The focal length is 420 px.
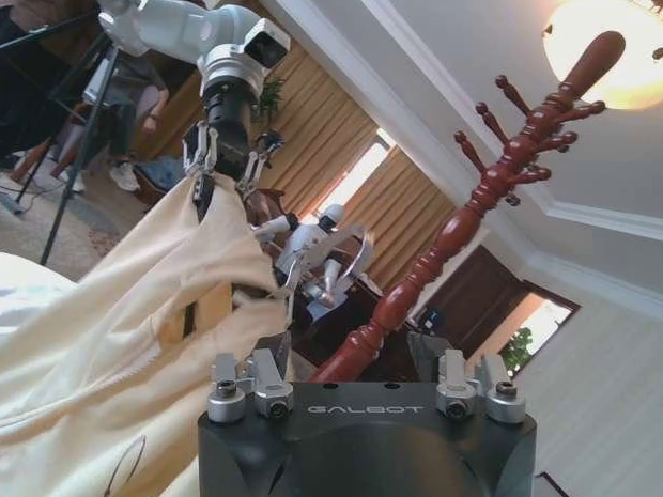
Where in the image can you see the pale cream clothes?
(112, 331)

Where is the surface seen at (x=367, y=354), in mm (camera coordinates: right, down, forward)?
(88, 260, 1024)

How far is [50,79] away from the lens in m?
1.587

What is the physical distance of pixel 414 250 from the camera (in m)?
5.387

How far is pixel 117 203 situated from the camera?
3.227 meters

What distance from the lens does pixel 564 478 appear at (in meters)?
3.386

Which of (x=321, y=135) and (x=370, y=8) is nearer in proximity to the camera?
(x=370, y=8)

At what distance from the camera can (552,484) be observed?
3.340m

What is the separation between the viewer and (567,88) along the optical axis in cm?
101.1

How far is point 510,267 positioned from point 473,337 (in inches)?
39.01

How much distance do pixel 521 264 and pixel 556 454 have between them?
2365 millimetres

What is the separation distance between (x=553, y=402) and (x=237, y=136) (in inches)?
171.24

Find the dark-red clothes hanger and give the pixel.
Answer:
[475, 205]

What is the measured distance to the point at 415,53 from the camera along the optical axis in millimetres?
3379

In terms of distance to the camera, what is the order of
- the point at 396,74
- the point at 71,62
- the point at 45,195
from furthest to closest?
the point at 396,74 → the point at 45,195 → the point at 71,62

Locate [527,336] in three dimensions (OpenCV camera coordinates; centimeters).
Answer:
(227.9, 102.1, 483.3)

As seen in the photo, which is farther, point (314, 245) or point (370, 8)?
point (370, 8)

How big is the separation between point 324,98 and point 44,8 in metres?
3.560

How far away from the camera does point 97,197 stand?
119.96 inches
